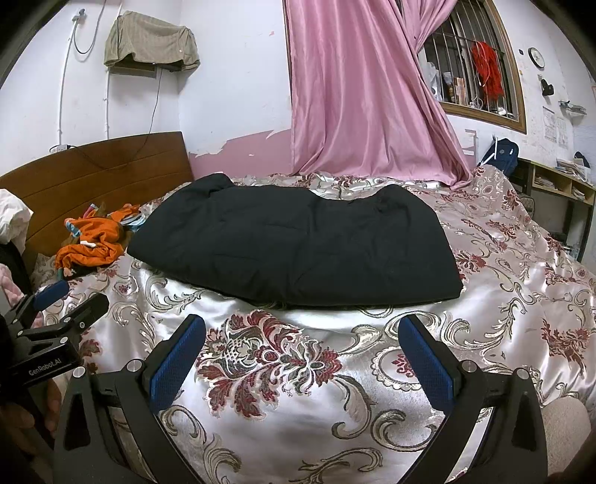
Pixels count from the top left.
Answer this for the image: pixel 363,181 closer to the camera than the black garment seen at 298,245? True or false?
False
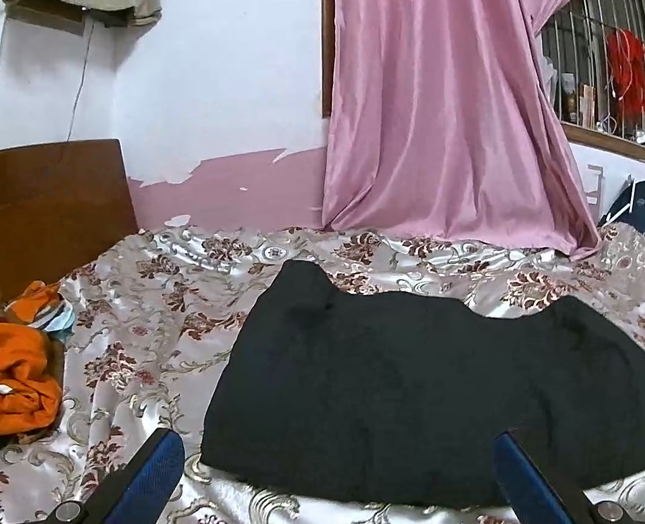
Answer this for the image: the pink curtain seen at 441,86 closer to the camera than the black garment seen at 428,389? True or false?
False
